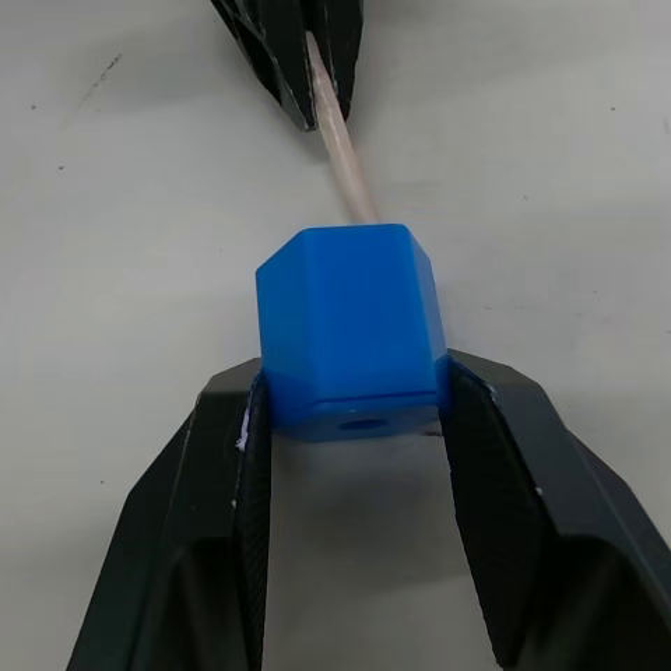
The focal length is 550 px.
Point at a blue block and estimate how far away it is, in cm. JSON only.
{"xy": [351, 329], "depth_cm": 8.0}
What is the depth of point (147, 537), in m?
0.060
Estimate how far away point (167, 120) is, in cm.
12.9
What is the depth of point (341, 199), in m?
0.119
